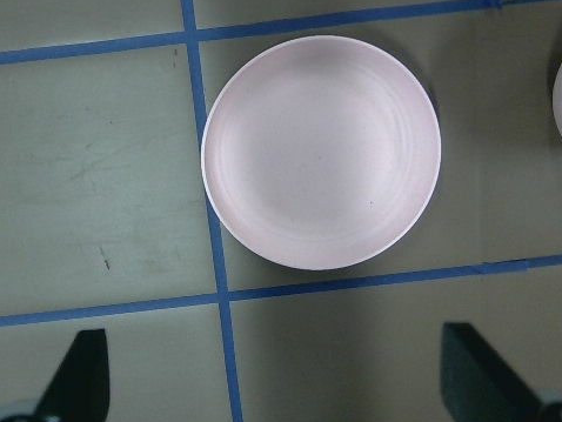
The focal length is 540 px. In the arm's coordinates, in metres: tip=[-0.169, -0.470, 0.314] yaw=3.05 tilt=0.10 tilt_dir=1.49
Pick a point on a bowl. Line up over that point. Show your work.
Bowl: at (322, 143)
Going straight down, the gripper lands at: (241, 138)
Offset right in the picture ~ 0.071 m
Offset up in the picture ~ -0.007 m
Picture right, in the arm's axes = (cos(yaw), sin(yaw)) = (cos(3.05), sin(3.05)) = (-0.996, 0.091)
Picture up, in the arm's axes = (-sin(yaw), cos(yaw)) = (-0.091, -0.996)
Move = offset right * picture right + offset up * picture up = 0.071 * (-0.996, 0.091) + (-0.007) * (-0.091, -0.996) = (-0.070, 0.013) m
Goal = tip + move = (-0.169, -0.470) + (-0.070, 0.013) = (-0.239, -0.457) m
Length of the move = sqrt((-0.070)**2 + 0.013**2) = 0.071 m
Lined up to begin with (within 0.02 m)? 0.071 >= 0.02, so no
